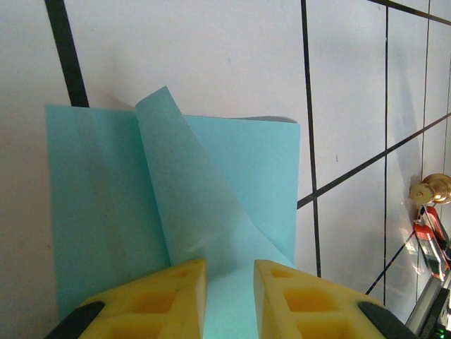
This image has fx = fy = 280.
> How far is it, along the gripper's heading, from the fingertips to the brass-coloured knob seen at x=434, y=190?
14.8 centimeters forward.
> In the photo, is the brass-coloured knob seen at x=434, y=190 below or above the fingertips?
Above.
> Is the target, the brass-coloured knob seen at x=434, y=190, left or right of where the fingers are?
Right!
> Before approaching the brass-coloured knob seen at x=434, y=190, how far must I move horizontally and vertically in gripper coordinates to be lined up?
18.8 centimeters right and 5.4 centimeters down.
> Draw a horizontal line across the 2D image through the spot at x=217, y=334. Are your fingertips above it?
Yes.
